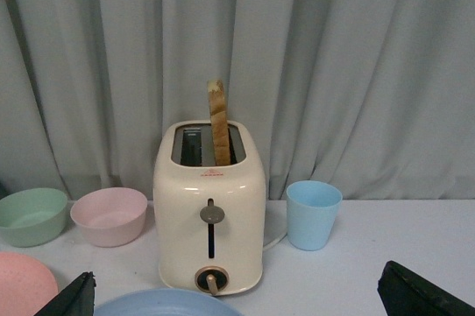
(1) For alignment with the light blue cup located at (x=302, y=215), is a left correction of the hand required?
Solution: no
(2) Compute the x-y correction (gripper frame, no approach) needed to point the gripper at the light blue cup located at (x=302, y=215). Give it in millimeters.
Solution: 138 to the right / 192 down
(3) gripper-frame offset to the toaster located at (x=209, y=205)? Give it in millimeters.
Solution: 6 to the right / 115 down / 225 forward
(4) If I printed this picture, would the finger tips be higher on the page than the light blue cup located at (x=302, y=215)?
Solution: no
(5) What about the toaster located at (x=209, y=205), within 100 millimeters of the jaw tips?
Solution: no
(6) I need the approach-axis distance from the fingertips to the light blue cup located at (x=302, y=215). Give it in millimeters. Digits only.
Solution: 323
